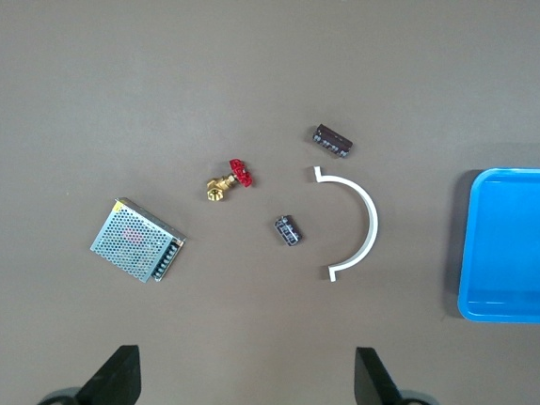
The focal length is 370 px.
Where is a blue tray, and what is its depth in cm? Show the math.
Pixel: (515, 267)
Edges: (512, 321), (515, 169)
Size in the image = √((515 - 512)² + (321 - 169)²) = 152 px
Real size ≈ 26.0 cm
Distance from the camera = focal length × real size / size in the image = 370 × 26.0 / 152 = 63.3 cm
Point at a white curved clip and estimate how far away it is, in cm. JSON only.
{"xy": [373, 230], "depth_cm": 61.2}
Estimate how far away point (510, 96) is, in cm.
59.1
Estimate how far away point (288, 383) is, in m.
0.683
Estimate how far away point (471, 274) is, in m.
0.641
